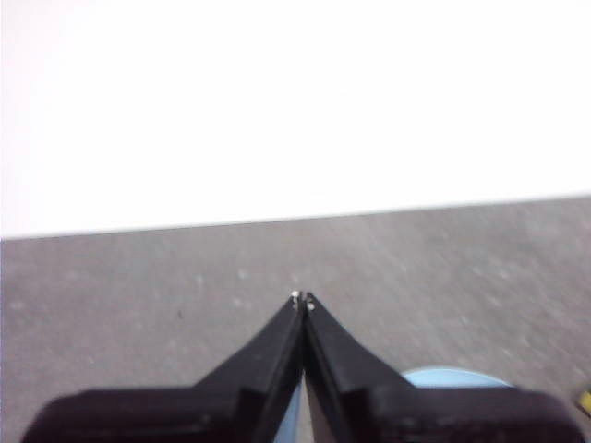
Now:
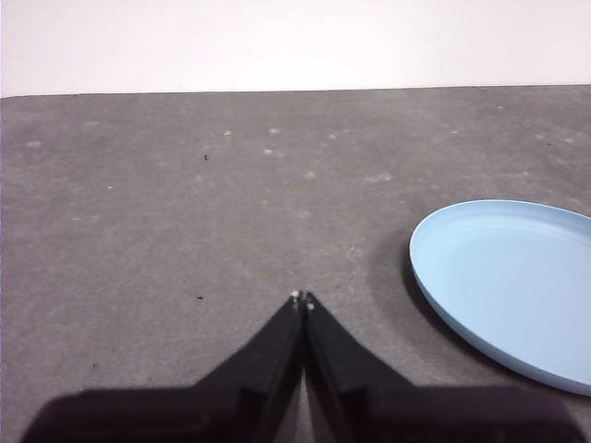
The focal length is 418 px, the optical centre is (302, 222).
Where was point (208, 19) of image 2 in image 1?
[181, 167]
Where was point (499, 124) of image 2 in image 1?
[441, 256]
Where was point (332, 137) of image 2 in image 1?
[295, 279]
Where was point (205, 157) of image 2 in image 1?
[178, 312]
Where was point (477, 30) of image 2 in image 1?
[419, 165]
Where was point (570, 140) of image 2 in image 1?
[502, 274]
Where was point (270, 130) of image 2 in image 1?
[238, 273]
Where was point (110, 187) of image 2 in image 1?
[88, 358]
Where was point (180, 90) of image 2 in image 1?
[155, 226]
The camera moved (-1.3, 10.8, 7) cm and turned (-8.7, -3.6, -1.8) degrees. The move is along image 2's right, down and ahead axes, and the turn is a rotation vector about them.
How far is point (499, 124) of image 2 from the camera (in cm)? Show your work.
In image 1: (441, 256)
Lens distortion: small
With the camera's turn undone = (441, 256) rotated by (8.7, 3.6, 1.8) degrees = (470, 197)
Shift in y = 197 - 124 = 73 px
Pixels from centre = 197 - 222 = -25 px
Depth = (focal length × move down - pixels from centre × move ahead) / shift = (418 × 10.8 - (-25) × 7) / 73 = (4514.4 - (-175)) / 73 = 4689.4 / 73 = 64.2 cm
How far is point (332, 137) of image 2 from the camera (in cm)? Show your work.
In image 1: (295, 279)
Lens distortion: small
With the camera's turn undone = (295, 279) rotated by (8.7, 3.6, 1.8) degrees = (320, 215)
Shift in y = 215 - 137 = 78 px
Pixels from centre = 215 - 222 = -7 px
Depth = (focal length × move down - pixels from centre × move ahead) / shift = (418 × 10.8 - (-7) × 7) / 78 = (4514.4 - (-49)) / 78 = 4563.4 / 78 = 58.5 cm
